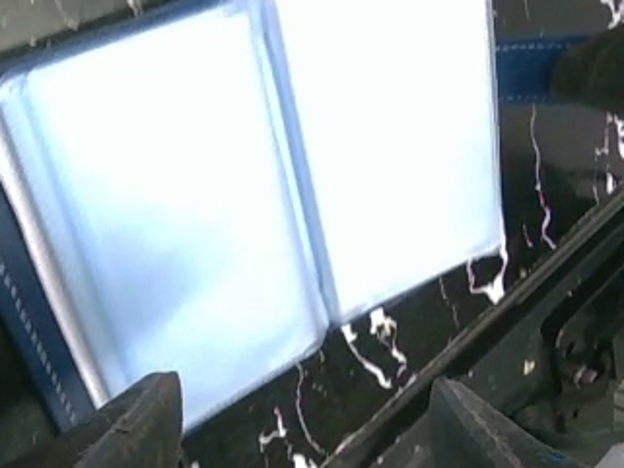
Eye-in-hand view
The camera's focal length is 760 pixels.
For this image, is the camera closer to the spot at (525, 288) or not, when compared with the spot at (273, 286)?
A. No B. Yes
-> A.
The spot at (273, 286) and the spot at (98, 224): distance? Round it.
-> 5 centimeters.
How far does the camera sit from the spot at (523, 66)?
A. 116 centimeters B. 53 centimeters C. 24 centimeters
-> C.
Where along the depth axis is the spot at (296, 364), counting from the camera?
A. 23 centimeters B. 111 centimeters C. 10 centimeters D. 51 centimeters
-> A.
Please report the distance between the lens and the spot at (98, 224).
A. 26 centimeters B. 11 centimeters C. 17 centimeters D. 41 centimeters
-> C.
